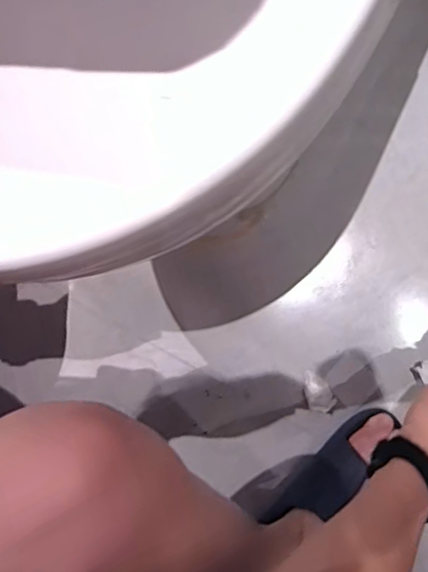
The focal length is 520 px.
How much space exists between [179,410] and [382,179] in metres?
0.388

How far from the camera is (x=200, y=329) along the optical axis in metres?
0.690

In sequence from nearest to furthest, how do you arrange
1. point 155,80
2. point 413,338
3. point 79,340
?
1. point 155,80
2. point 413,338
3. point 79,340

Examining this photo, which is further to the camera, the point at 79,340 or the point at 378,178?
the point at 79,340

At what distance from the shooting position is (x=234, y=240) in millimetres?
672

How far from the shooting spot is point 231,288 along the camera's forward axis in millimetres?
682

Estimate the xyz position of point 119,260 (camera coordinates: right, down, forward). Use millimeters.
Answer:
(-50, -16, 297)

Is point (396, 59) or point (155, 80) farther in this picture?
point (396, 59)

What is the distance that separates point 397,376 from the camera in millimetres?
647

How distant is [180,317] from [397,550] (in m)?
0.398

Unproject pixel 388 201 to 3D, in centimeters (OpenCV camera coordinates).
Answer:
(22.7, -10.9, 64.1)

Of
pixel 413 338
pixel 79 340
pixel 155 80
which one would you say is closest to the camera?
pixel 155 80

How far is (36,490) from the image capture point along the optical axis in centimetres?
28.2

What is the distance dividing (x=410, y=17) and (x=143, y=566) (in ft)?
2.238

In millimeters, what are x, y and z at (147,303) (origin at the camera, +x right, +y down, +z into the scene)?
(-80, 17, 698)

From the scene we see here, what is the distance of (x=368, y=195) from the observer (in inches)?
25.58

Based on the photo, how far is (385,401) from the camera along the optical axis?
644 mm

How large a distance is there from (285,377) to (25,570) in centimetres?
43.6

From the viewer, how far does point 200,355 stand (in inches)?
27.20

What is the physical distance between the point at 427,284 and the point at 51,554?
0.509 metres

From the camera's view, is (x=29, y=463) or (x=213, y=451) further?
(x=213, y=451)

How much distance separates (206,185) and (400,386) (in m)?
0.499

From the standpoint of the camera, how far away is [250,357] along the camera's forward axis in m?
0.682
